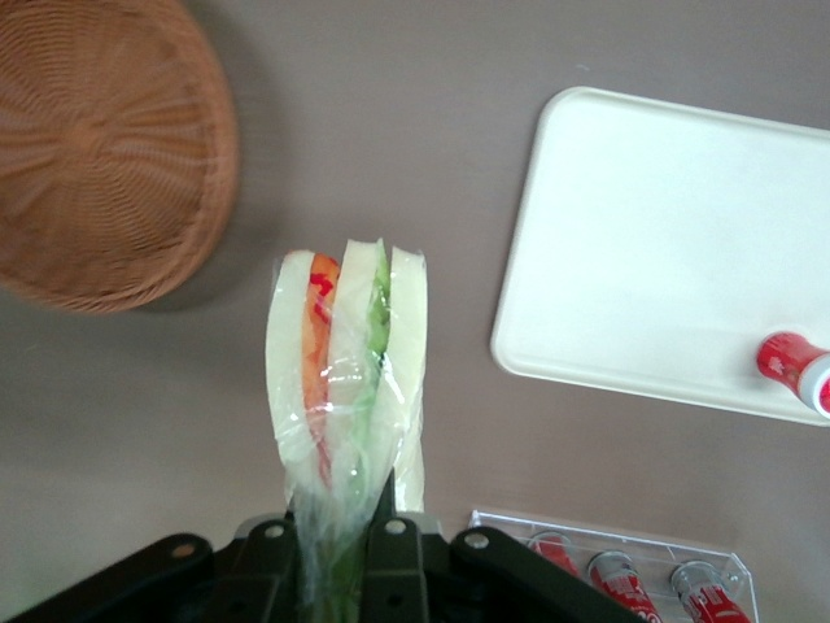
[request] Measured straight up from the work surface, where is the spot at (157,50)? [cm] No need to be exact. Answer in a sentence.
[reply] The spot at (157,50) is 2 cm above the work surface.
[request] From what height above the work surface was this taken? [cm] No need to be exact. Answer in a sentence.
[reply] The camera is 47 cm above the work surface.
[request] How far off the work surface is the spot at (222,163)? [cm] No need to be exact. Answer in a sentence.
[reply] The spot at (222,163) is 6 cm above the work surface.
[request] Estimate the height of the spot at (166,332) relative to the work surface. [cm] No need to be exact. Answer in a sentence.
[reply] The spot at (166,332) is 0 cm above the work surface.
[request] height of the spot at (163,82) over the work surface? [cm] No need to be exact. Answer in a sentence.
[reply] Measured up from the work surface, the spot at (163,82) is at 2 cm.
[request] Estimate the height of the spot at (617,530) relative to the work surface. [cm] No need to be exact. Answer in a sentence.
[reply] Relative to the work surface, the height of the spot at (617,530) is 0 cm.
